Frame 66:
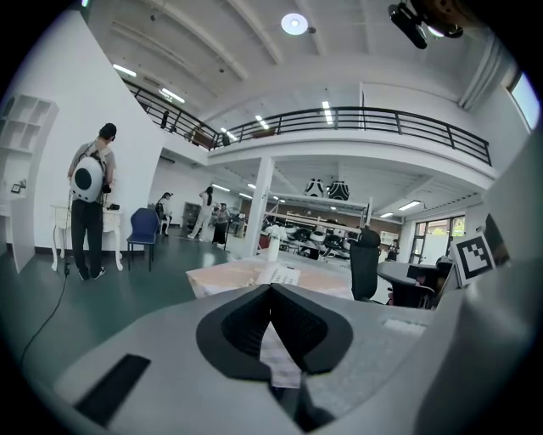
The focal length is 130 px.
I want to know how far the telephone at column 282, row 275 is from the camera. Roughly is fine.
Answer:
The depth is 0.6 meters.
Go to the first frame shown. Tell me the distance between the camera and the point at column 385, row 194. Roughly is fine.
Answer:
About 3.1 meters.
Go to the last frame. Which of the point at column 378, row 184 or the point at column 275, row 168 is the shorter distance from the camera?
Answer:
It's the point at column 378, row 184.
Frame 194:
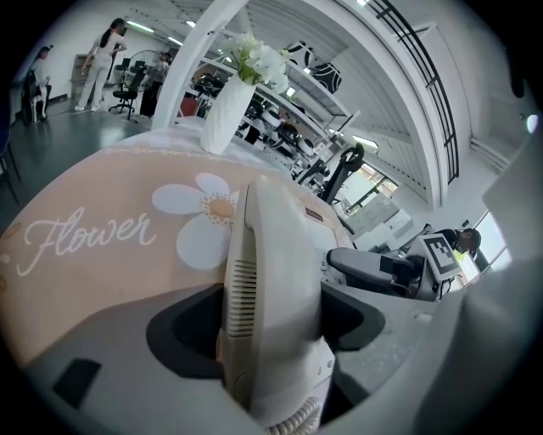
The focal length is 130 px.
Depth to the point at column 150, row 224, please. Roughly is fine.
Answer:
Looks like 0.1 meters.
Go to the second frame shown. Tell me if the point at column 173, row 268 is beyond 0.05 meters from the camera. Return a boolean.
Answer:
true
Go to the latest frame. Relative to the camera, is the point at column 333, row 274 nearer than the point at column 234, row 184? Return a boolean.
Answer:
true
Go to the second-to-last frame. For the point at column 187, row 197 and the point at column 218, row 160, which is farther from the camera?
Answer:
The point at column 187, row 197 is farther.
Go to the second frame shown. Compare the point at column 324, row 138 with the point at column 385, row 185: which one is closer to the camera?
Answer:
The point at column 324, row 138, I think.
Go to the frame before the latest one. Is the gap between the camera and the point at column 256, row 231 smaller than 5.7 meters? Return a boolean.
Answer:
true
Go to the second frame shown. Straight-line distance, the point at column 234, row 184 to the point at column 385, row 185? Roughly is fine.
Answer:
My estimate is 4.9 meters.
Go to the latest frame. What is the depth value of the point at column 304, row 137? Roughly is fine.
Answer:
I'd estimate 1.6 meters.
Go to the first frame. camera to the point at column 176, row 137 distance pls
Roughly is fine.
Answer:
It's roughly 2.8 meters from the lens.
